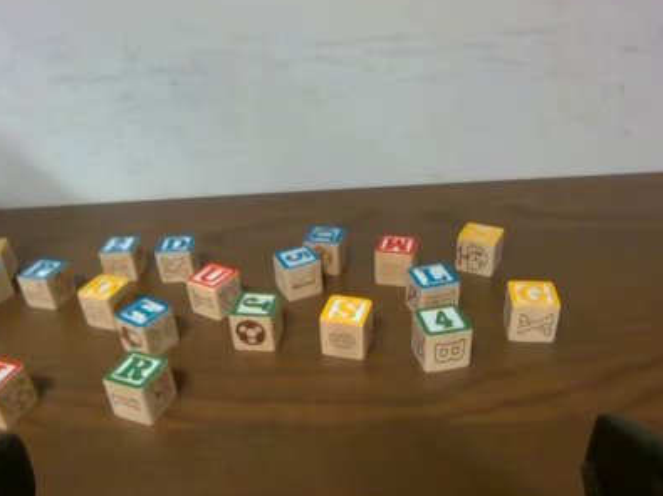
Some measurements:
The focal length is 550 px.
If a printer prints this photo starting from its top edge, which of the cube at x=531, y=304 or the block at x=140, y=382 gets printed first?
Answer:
the cube
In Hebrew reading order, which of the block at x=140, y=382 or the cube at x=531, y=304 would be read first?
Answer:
the cube
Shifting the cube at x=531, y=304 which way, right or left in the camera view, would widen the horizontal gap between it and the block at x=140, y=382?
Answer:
right
